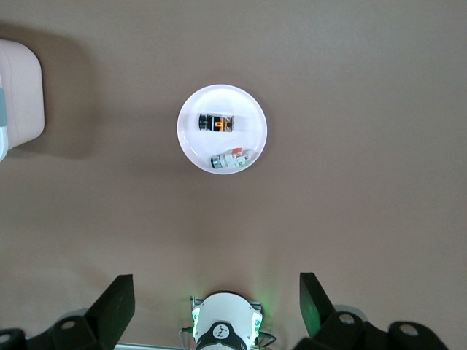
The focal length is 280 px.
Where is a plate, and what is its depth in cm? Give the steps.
Location: (224, 100)
Edge pixels: (176, 129), (266, 129)
Size in the image = 266 − 176 = 90 px
Real size ≈ 18.5 cm
Distance = focal length × real size / size in the image = 280 × 18.5 / 90 = 57.6 cm
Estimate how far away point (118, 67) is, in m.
0.565
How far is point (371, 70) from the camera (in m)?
0.528
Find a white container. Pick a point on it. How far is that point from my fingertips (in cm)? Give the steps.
Where the fingertips would meet: at (216, 278), depth ≈ 16.4 cm
White container: at (22, 98), depth ≈ 52.0 cm
Forward = object depth − fingertip depth = 52.0 − 16.4 = 35.6 cm
Right of the fingertips ≈ -38.5 cm
Down from the fingertips ≈ -20.5 cm
Distance = √(forward² + right² + down²) = √(35.6² + (-38.5)² + (-20.5)²) = 56.3 cm
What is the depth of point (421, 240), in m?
0.640
